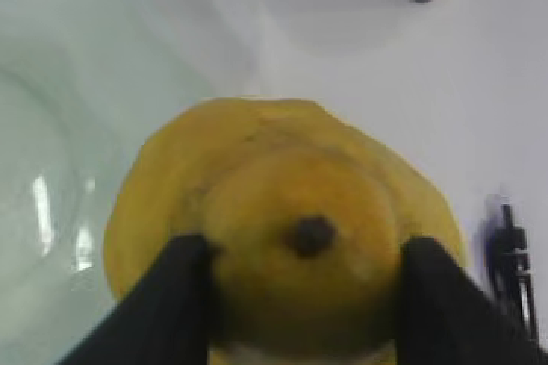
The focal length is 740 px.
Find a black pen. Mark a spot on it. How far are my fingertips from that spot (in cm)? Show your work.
Where the fingertips would meet: at (303, 291), depth ≈ 12.0 cm
Black pen: at (509, 265), depth ≈ 28.3 cm
Ahead = object depth - fingertip depth = 28.3 - 12.0 = 16.3 cm
Right of the fingertips ≈ 8.1 cm
Down from the fingertips ≈ 3.3 cm
Straight-line distance = √(ahead² + right² + down²) = √(16.3² + 8.1² + 3.3²) = 18.5 cm
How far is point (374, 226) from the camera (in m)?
0.106
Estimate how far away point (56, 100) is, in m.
0.289
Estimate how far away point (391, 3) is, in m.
0.296
